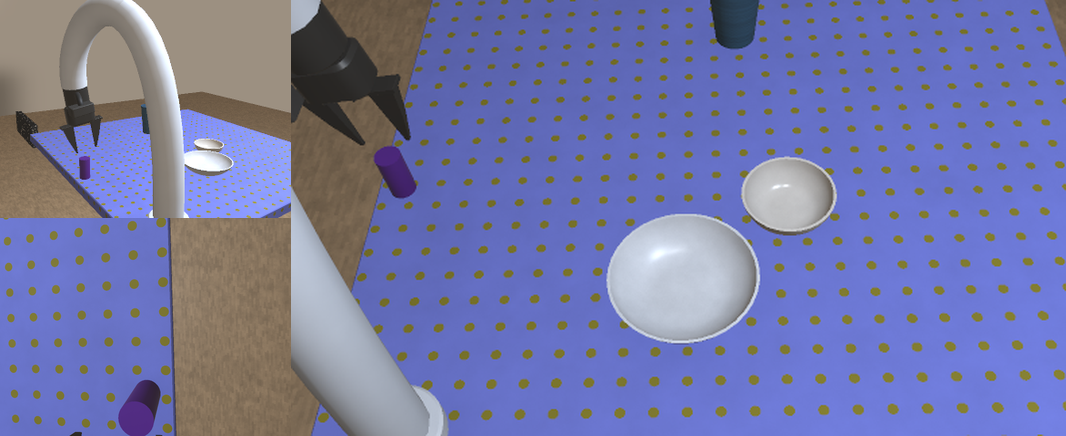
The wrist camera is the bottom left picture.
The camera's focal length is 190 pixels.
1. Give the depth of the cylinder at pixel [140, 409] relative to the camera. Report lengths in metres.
approx. 0.153 m
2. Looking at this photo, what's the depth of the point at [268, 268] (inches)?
approx. 40.9 in
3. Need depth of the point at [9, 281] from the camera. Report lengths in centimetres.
approx. 23.8 cm
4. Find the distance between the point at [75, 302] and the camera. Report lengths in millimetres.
approx. 224 mm
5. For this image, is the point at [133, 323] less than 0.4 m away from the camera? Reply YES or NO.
YES
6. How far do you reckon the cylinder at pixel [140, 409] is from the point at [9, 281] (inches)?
approx. 8.9 in
